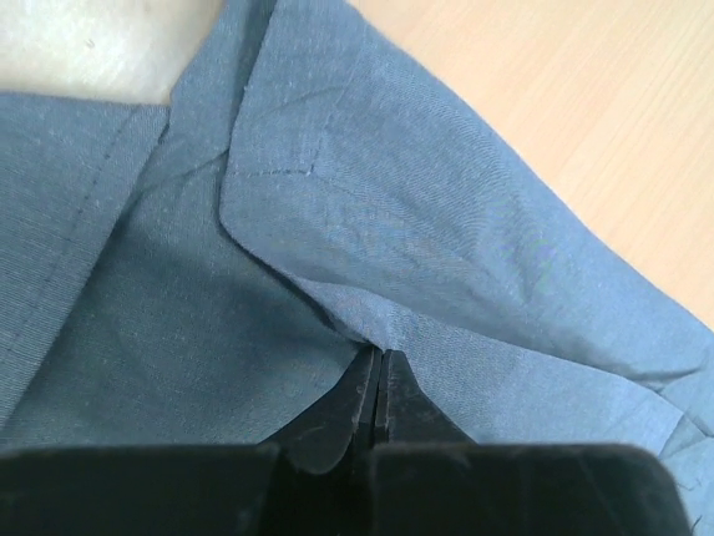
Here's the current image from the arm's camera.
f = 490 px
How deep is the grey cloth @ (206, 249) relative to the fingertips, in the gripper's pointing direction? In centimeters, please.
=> 1.4cm
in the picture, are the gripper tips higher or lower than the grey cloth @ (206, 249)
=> lower
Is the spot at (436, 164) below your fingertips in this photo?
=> no
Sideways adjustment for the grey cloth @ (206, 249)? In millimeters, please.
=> left by 47mm
